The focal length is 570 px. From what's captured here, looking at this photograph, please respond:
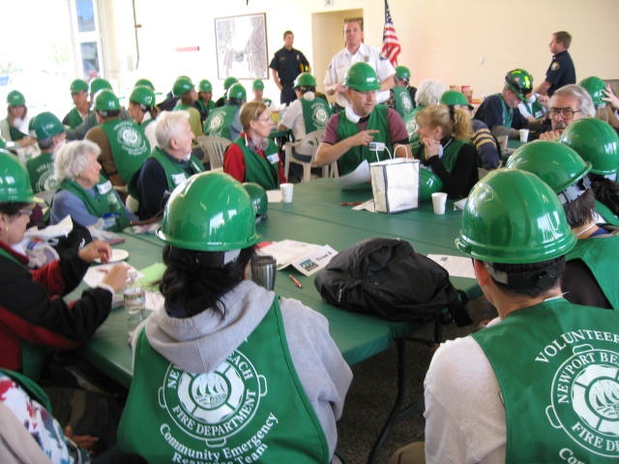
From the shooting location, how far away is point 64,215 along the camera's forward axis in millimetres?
3291

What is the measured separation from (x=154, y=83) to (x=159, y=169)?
475 inches

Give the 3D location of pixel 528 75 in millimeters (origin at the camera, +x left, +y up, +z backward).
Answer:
(-2161, 1541, -5594)

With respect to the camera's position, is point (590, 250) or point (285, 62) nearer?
point (590, 250)

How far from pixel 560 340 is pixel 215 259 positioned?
0.83 metres

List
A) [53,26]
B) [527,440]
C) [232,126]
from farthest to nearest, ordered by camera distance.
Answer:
[53,26] > [232,126] > [527,440]

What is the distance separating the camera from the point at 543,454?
1.09m

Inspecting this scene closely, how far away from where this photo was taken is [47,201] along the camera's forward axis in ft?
14.2

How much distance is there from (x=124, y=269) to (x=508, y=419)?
1.55 meters

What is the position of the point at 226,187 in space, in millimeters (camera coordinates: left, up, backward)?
(220, 120, -1508)

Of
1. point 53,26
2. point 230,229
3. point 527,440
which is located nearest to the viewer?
point 527,440

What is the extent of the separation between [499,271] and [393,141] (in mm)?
2894

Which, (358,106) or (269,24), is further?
(269,24)

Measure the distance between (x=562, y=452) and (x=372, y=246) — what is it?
3.53 feet

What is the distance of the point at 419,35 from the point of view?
32.2 ft

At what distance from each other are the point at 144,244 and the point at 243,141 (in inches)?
54.7

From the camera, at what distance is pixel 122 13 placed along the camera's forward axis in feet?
48.0

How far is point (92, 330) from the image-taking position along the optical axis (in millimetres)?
1922

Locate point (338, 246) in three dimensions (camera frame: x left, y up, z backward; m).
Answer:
(-0.14, -0.07, -2.78)

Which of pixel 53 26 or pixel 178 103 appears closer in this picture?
pixel 178 103

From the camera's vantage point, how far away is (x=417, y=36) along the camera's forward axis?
984 centimetres

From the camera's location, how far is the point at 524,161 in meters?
1.90

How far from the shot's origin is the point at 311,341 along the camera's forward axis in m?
1.48
